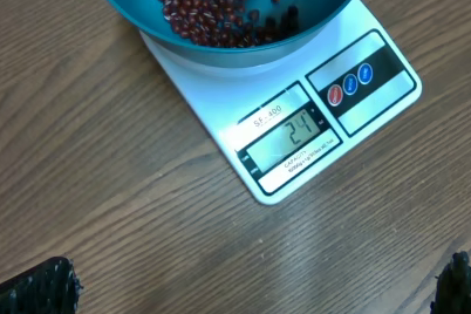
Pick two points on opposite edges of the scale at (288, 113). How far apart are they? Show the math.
Real size ~ 15.1 cm
Edges: (203, 123), (366, 7)
Apparent size = sqrt((366 - 203)**2 + (123 - 7)**2) = 200 px
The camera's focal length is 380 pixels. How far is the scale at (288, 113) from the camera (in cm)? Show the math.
Distance from the camera = focal length * real size / apparent size = 380 * 15.1 / 200 = 28.7 cm
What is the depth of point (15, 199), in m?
0.275
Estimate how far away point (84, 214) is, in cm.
27.4
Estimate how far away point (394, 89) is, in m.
0.282
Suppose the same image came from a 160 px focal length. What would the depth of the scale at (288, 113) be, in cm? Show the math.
Distance from the camera = focal length * real size / apparent size = 160 * 15.1 / 200 = 12.1 cm
